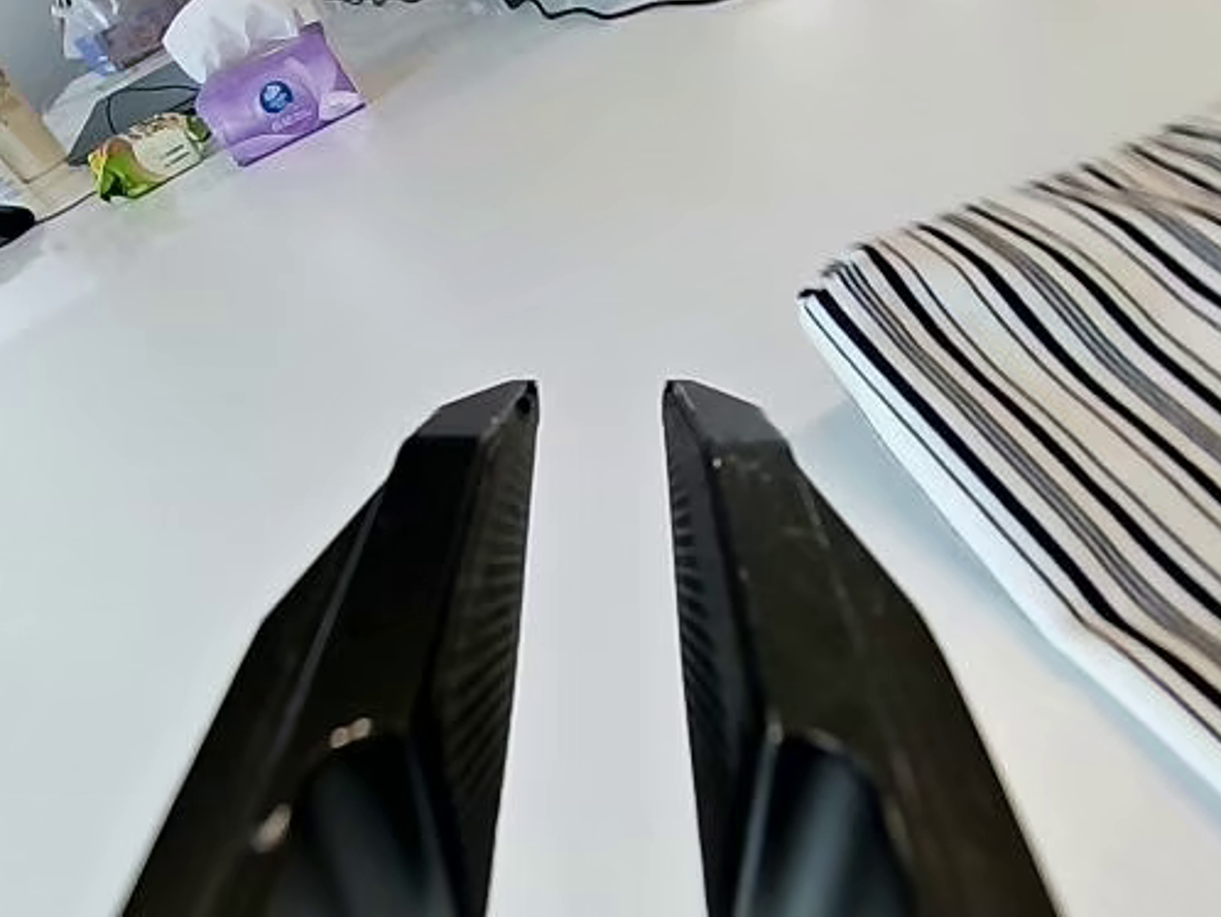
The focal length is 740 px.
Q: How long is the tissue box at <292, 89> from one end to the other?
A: 0.111 m.
